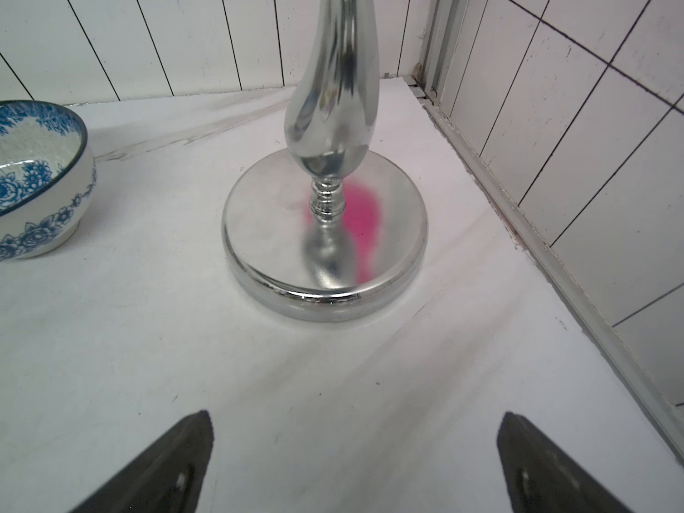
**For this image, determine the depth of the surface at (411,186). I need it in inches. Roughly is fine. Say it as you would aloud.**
nine inches

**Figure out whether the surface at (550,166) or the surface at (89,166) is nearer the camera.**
the surface at (89,166)

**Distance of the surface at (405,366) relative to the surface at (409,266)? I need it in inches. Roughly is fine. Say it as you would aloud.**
two inches

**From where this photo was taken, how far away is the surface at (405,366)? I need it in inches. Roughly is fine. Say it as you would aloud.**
seven inches

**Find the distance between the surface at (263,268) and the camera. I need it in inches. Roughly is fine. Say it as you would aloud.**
seven inches

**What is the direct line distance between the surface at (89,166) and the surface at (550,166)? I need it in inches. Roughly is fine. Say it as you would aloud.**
fourteen inches

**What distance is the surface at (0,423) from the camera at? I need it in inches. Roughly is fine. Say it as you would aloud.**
six inches

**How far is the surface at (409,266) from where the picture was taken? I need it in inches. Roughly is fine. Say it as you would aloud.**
eight inches

